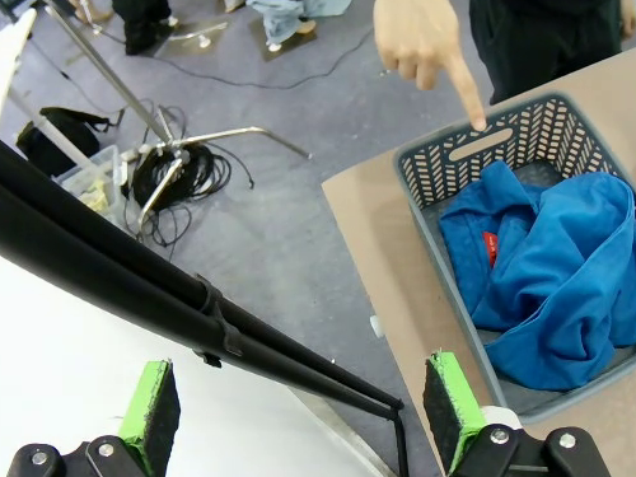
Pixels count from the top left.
The spot at (192, 305) is how far from the camera?
=> 0.29 meters
What's the camera depth reading for the spot at (573, 89)?
=> 0.59 meters
Between the spot at (155, 289) and the spot at (277, 71), what's closest to the camera?
=> The spot at (155, 289)
